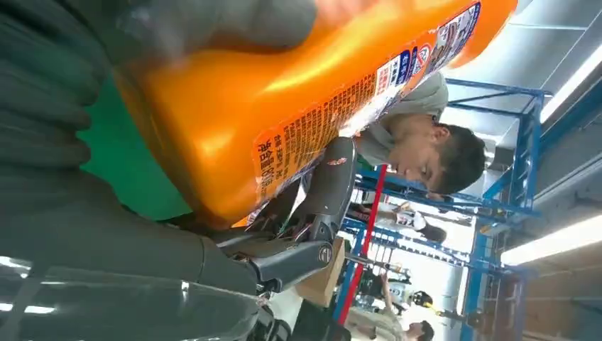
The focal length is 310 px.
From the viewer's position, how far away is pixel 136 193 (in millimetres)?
322

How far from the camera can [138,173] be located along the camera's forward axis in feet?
1.043

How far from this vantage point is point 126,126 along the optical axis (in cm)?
28.9

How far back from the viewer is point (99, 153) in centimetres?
27.1

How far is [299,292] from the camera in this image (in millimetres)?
1030
